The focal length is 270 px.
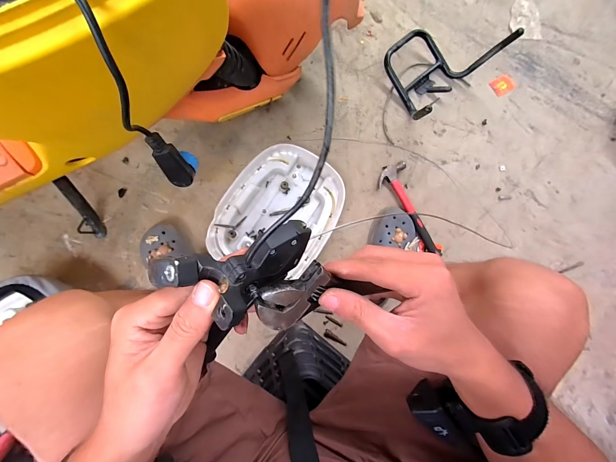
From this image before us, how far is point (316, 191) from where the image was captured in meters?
0.709

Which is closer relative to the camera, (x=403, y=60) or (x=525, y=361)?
(x=525, y=361)

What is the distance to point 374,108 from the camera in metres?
0.773

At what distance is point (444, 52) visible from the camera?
816mm

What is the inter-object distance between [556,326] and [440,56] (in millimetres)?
811

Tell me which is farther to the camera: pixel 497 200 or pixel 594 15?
pixel 594 15

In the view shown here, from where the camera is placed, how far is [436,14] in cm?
82.0

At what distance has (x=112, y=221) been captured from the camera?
2.197 feet

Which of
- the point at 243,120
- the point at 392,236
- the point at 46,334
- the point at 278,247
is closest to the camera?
the point at 278,247

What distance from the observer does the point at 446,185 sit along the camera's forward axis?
2.503ft

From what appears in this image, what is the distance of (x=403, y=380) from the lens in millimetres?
323

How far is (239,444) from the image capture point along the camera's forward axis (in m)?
0.343

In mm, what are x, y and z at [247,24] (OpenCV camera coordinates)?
(-90, -309, 406)

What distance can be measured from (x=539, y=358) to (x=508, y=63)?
94.6 cm

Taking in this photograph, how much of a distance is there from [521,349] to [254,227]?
22.19 inches

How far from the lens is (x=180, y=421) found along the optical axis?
0.293 meters

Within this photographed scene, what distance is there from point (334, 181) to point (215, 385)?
512mm

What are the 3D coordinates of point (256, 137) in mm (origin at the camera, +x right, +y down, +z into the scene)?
(-140, -255, 739)

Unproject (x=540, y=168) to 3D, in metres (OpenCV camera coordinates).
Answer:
(0.687, -0.185, 0.801)

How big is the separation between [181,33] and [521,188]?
0.912 metres

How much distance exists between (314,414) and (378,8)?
41.09 inches

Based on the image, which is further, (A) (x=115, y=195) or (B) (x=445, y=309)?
(A) (x=115, y=195)

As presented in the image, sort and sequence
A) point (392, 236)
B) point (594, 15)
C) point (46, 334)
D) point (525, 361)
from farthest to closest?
point (594, 15), point (392, 236), point (525, 361), point (46, 334)
